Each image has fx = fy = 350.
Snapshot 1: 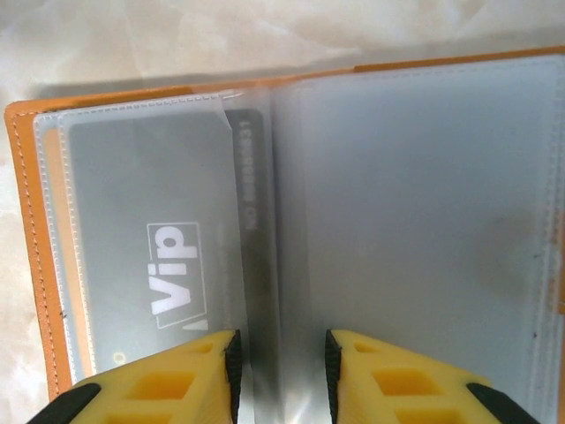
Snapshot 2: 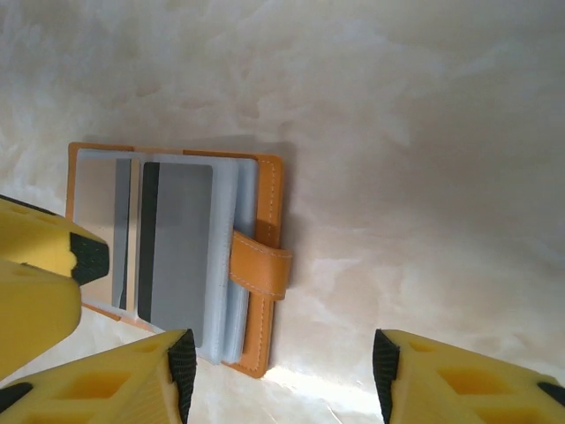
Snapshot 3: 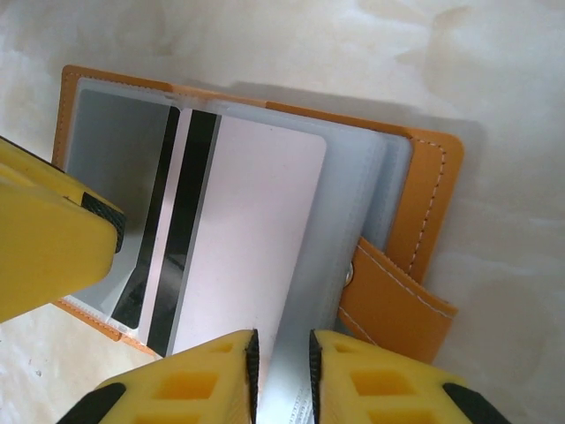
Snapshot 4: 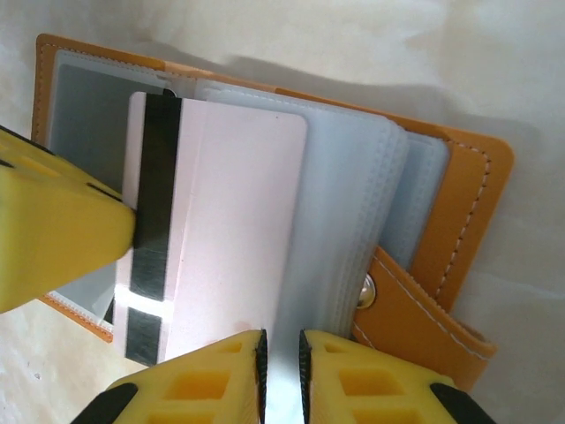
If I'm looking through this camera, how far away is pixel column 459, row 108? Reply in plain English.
Pixel column 459, row 108 lies at roughly 77mm from the camera.

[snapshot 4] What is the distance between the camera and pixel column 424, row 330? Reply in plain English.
From the lens, pixel column 424, row 330 is about 72mm away.

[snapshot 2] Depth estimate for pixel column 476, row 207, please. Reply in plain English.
Pixel column 476, row 207 is at a depth of 123mm.

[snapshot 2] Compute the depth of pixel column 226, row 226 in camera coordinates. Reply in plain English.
The camera depth at pixel column 226, row 226 is 154mm.

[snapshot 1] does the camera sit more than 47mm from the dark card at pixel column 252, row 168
yep

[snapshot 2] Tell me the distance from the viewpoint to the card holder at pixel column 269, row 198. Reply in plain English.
The camera is separated from the card holder at pixel column 269, row 198 by 151mm.

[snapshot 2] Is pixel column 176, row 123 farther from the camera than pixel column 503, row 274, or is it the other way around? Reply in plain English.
Of the pair pixel column 176, row 123 and pixel column 503, row 274, the one farther out is pixel column 176, row 123.

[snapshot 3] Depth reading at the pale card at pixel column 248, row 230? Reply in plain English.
In camera coordinates, the pale card at pixel column 248, row 230 has a depth of 102mm.

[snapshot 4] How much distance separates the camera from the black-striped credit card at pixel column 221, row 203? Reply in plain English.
The image puts the black-striped credit card at pixel column 221, row 203 at a depth of 93mm.

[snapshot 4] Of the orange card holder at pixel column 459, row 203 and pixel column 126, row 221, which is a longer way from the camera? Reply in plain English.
Between pixel column 126, row 221 and the orange card holder at pixel column 459, row 203, the one that lies farther from the camera is pixel column 126, row 221.

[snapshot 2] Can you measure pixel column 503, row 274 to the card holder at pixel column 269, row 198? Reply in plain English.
Measured point to point, pixel column 503, row 274 and the card holder at pixel column 269, row 198 are 92mm apart.

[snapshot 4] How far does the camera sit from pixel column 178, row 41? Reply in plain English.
Pixel column 178, row 41 lies at roughly 114mm from the camera.

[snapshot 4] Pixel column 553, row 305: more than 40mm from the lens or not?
yep

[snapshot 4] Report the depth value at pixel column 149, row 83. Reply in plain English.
Pixel column 149, row 83 appears at a camera distance of 108mm.

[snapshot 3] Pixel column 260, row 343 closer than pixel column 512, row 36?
nope

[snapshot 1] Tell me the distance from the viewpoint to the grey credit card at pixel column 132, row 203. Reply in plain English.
Seen from the camera, the grey credit card at pixel column 132, row 203 lies at a depth of 93mm.

